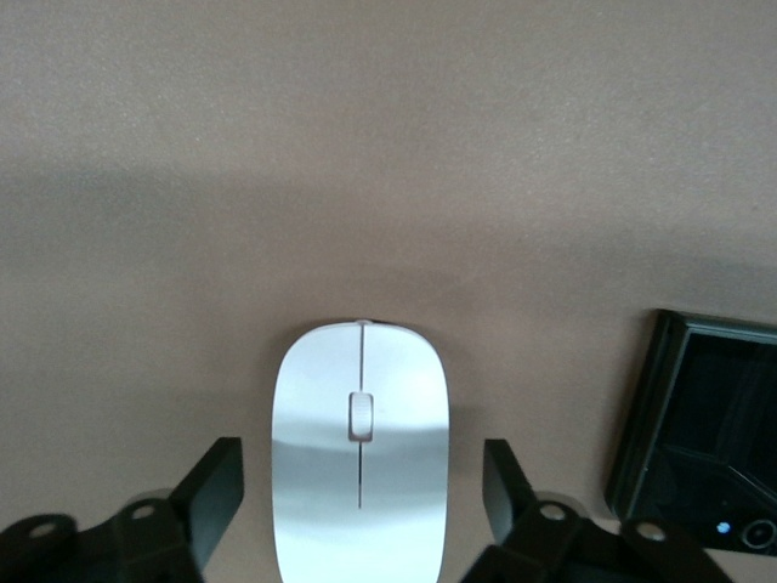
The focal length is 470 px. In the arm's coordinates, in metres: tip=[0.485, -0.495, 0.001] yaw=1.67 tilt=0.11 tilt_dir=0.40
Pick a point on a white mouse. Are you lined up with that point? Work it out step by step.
White mouse: pixel (359, 450)
Going straight down, the gripper lands at: (362, 474)
Error right in the picture ≈ 0.000 m
Error up in the picture ≈ 0.018 m
Picture right, in the arm's axes = (cos(yaw), sin(yaw)) = (cos(1.67), sin(1.67)) = (-0.099, 0.995)
Picture up, in the arm's axes = (-sin(yaw), cos(yaw)) = (-0.995, -0.099)
Move = error right · picture right + error up · picture up = 0.000 · (-0.099, 0.995) + 0.018 · (-0.995, -0.099) = (-0.018, -0.002) m
Goal = tip + move = (0.485, -0.495) + (-0.018, -0.002) = (0.467, -0.497) m
Distance to move = √((-0.018)² + (-0.002)²) = 0.018 m
Lined up (within 0.02 m)? 0.018 < 0.02, so yes
